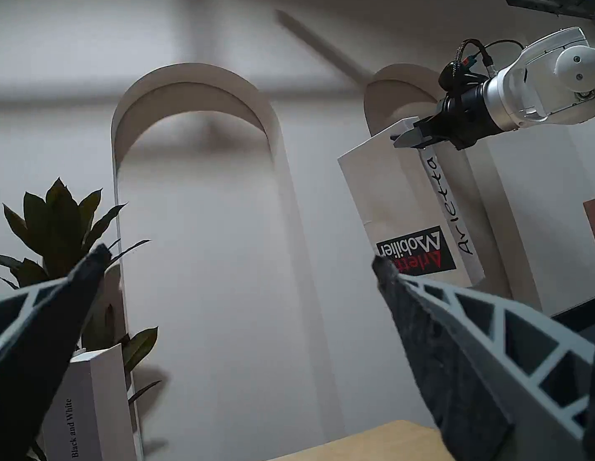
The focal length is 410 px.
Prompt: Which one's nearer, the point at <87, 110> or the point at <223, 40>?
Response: The point at <87, 110>.

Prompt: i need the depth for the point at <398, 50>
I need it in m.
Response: 2.34 m.

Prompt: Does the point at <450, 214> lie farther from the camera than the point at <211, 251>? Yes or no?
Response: No.

